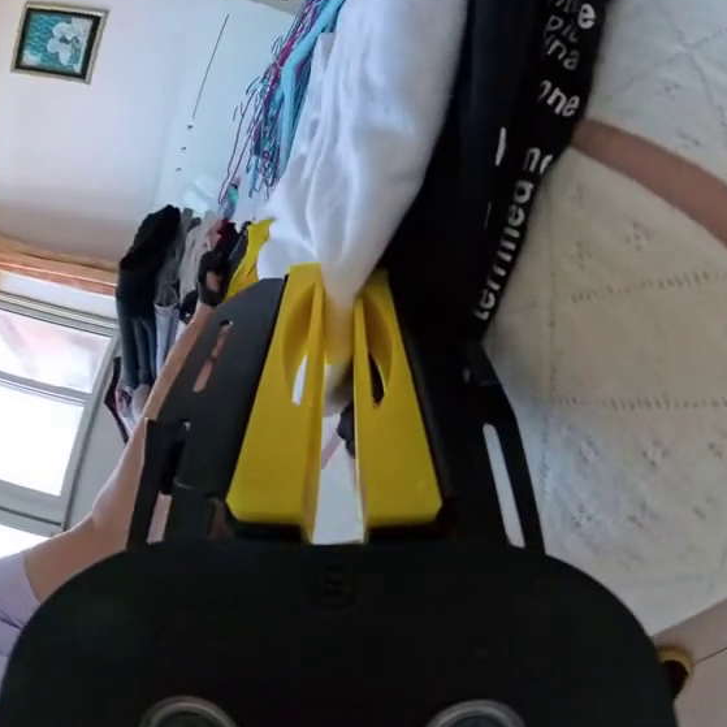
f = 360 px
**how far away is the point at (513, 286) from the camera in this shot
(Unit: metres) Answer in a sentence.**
The depth is 0.13 m.

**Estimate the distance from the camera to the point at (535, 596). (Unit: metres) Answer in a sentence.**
The point at (535, 596) sits about 0.05 m away.

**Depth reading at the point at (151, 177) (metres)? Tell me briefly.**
About 1.87 m from the camera.

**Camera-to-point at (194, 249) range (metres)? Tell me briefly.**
Looks like 0.58 m.

